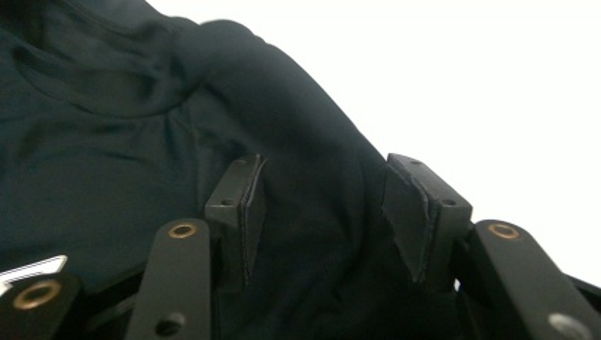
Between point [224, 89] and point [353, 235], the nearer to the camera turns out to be point [353, 235].
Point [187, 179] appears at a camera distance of 12.1 cm.
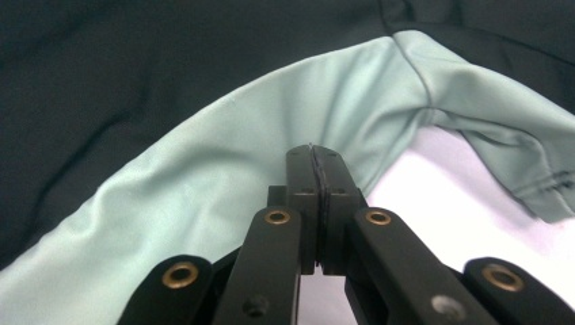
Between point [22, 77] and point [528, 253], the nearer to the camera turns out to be point [528, 253].
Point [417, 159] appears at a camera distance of 11.9 cm.
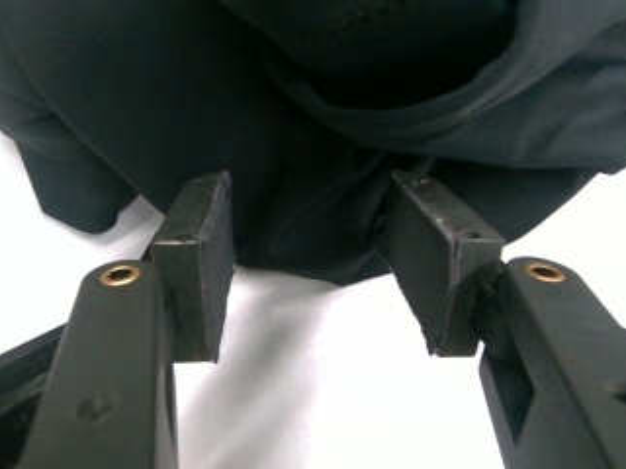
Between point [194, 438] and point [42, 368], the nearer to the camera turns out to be point [42, 368].
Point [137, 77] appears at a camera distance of 8.3 cm.
